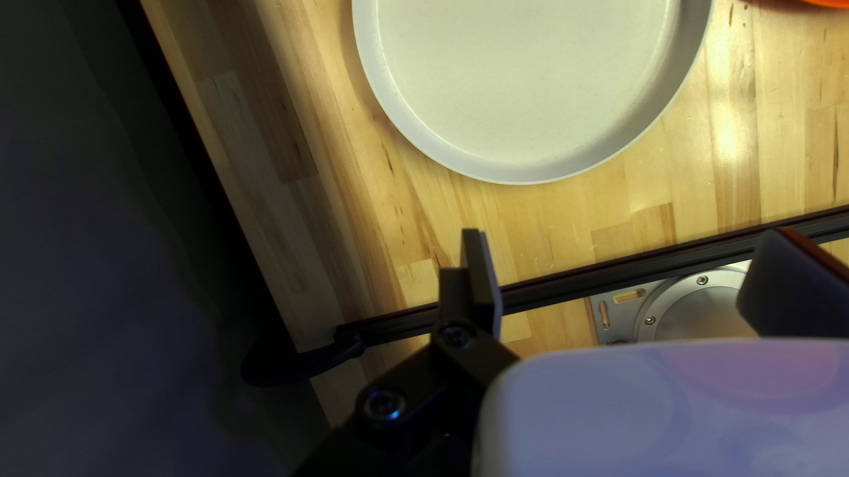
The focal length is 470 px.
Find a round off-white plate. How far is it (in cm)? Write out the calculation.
Location: (523, 85)
Endpoints: (374, 92), (676, 92)
Apparent size = 676 − 374 = 302 px
Physical size ≈ 22.4 cm
Depth = focal length × physical size ÷ apparent size = 470 × 22.4 ÷ 302 = 34.9 cm
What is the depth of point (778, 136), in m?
0.372
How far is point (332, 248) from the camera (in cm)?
41.9
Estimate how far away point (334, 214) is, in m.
0.408
